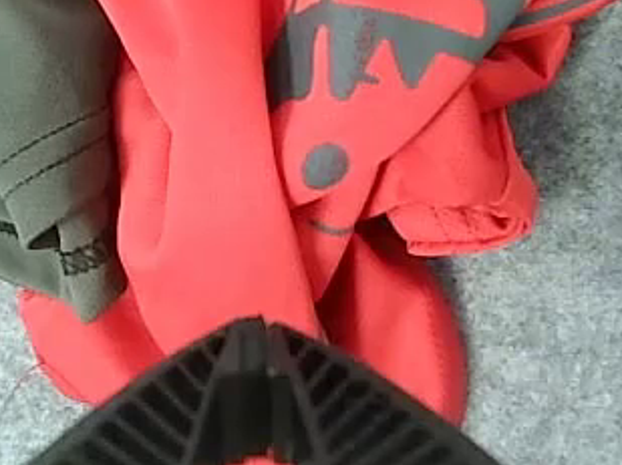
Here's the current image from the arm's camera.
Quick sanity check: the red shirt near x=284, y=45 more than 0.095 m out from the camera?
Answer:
Yep.
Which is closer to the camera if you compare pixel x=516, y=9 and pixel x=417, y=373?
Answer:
pixel x=516, y=9
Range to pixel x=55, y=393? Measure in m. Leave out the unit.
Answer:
0.267
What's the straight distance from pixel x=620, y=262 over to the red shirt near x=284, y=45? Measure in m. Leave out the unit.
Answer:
0.102
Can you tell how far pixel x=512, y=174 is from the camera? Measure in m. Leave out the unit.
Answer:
0.196
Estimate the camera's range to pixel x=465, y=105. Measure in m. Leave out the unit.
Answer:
0.184
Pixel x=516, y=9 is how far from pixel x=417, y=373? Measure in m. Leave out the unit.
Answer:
0.093
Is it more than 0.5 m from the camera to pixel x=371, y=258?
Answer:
Nope.
